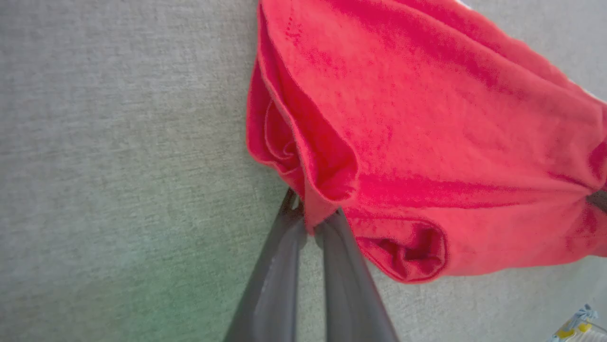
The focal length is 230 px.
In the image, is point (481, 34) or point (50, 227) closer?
point (50, 227)

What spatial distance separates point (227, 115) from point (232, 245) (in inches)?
2.17

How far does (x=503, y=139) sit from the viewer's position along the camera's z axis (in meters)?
0.157

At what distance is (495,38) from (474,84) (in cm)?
4.0

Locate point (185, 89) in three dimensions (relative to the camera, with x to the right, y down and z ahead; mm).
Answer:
(-48, -30, 95)

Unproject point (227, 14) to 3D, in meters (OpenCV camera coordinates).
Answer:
(-0.033, -0.066, 0.103)

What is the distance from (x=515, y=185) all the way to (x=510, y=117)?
48 millimetres

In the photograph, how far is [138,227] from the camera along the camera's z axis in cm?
8.8

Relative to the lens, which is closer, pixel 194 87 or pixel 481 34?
pixel 194 87

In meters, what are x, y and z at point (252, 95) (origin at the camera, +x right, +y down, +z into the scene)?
(-0.021, -0.029, 0.101)

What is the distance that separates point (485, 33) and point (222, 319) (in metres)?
0.228

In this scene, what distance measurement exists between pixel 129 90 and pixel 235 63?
0.143 ft

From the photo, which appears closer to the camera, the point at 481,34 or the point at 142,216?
the point at 142,216

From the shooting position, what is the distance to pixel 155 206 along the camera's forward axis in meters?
0.090

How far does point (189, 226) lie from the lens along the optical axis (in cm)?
9.3

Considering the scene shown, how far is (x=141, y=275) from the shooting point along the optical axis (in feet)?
0.286

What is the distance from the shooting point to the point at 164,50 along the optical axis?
0.308 feet

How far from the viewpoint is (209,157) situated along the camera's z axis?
0.096 metres

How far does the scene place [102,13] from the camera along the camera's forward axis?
0.289ft

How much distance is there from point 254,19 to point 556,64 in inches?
9.67

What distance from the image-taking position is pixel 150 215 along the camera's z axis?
8.9 centimetres
